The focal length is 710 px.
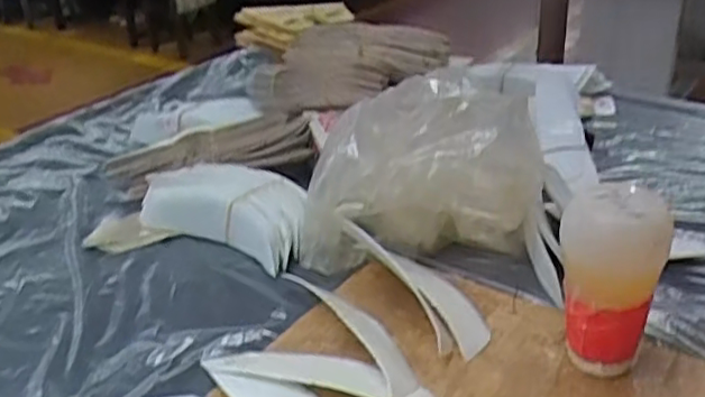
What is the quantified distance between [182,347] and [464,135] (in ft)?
0.878

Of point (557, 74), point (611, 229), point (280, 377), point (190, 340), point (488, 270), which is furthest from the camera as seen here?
point (557, 74)

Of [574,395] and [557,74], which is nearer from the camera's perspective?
[574,395]

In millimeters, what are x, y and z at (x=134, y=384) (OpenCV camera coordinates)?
(-153, 131, 502)

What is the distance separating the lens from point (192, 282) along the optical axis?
615 mm

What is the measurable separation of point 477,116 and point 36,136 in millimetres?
622

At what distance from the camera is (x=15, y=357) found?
534 mm

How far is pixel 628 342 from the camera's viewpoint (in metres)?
0.462

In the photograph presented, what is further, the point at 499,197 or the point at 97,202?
the point at 97,202

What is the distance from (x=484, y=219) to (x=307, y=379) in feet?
0.686

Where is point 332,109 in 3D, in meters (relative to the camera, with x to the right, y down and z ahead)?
(-0.022, -0.099, 0.792)

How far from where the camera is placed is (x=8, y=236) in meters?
0.701

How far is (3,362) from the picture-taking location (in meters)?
0.529

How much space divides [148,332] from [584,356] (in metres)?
0.324

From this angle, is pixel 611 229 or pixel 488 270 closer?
pixel 611 229

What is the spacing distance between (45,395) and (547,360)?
350 mm

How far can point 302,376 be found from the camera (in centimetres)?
48.5

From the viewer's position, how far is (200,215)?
0.668 meters

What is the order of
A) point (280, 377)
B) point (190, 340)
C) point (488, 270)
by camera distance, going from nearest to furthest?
1. point (280, 377)
2. point (190, 340)
3. point (488, 270)

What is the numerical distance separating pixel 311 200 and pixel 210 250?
0.432ft

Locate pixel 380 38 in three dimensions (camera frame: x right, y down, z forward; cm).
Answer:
(3.0, -17.6, 78.7)

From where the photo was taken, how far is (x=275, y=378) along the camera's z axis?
48.5cm

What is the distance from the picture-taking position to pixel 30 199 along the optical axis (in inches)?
29.80
